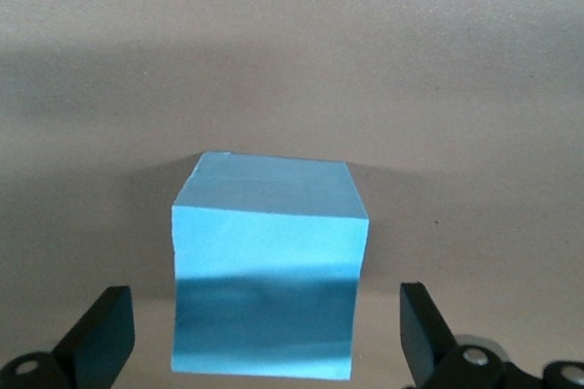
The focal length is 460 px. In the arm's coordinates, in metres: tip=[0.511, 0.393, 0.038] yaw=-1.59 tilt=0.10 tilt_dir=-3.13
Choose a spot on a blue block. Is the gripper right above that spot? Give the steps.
Blue block: pixel (267, 267)
Spot straight below the gripper: (267, 293)
Offset right in the image ≈ 0.002 m
Offset up in the image ≈ 0.023 m
Image right, in the arm's axes = (cos(yaw), sin(yaw)) = (cos(-1.59), sin(-1.59)) = (-0.019, -1.000)
Image up, in the arm's axes = (-sin(yaw), cos(yaw)) = (1.000, -0.019)
Move = offset right × image right + offset up × image up = 0.002 × (-0.019, -1.000) + 0.023 × (1.000, -0.019) = (0.023, -0.002) m
New position = tip + move = (0.511, 0.393) + (0.023, -0.002) = (0.534, 0.391) m
Distance to move = √(0.023² + (-0.002)²) = 0.023 m
Lined up (within 0.02 m)? 0.023 ≥ 0.02, so no
